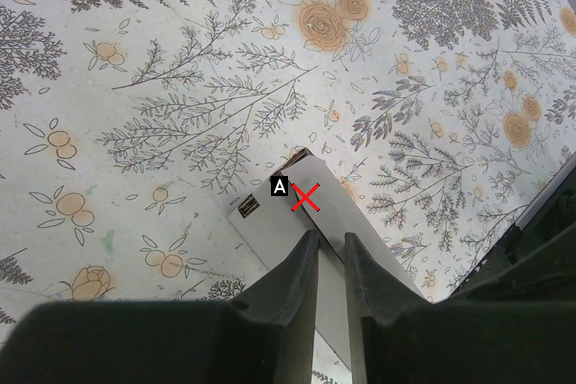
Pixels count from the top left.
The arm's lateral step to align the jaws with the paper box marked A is 1.2 centimeters to the left.
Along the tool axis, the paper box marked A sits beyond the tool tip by 1.2 centimeters.
